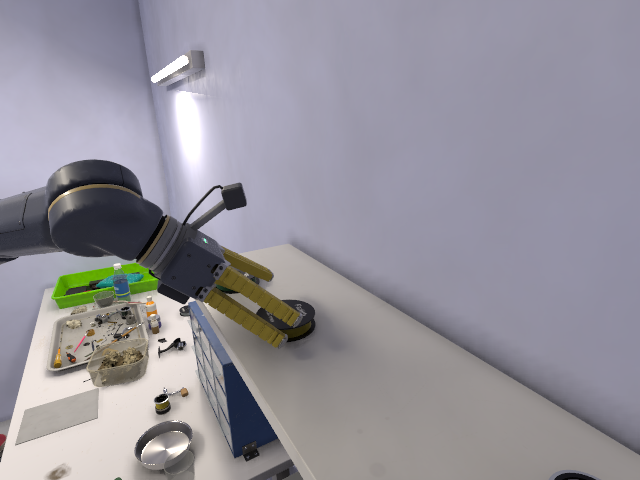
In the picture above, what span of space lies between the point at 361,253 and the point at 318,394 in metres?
0.28

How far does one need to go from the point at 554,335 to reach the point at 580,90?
217 millimetres

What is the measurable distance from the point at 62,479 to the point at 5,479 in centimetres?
15.2

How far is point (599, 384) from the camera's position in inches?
13.12

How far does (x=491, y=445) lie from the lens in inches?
12.78

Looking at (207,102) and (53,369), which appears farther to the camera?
(53,369)

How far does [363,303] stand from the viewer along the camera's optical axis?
575mm

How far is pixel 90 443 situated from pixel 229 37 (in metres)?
1.19

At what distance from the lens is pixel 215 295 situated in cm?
42.0

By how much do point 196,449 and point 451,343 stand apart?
2.994 feet

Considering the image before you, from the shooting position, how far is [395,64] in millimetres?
477

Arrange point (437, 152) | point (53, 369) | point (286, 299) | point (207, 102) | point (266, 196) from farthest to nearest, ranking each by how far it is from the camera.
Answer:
1. point (53, 369)
2. point (207, 102)
3. point (266, 196)
4. point (286, 299)
5. point (437, 152)

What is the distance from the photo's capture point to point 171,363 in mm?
1453

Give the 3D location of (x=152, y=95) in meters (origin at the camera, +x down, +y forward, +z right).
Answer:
(-0.821, 2.168, -0.951)

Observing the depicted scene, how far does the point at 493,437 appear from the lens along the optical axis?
1.091 ft

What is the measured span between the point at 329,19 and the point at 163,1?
1.29m

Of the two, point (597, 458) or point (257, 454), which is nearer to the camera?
point (597, 458)

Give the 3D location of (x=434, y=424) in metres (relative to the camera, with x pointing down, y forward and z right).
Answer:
(0.168, 0.348, 0.104)

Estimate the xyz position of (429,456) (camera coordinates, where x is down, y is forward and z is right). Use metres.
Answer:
(0.179, 0.316, 0.091)

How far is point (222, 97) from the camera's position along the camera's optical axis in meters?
1.09

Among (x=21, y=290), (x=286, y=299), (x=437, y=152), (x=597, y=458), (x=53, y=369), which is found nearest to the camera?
(x=597, y=458)

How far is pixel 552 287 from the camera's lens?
0.35m
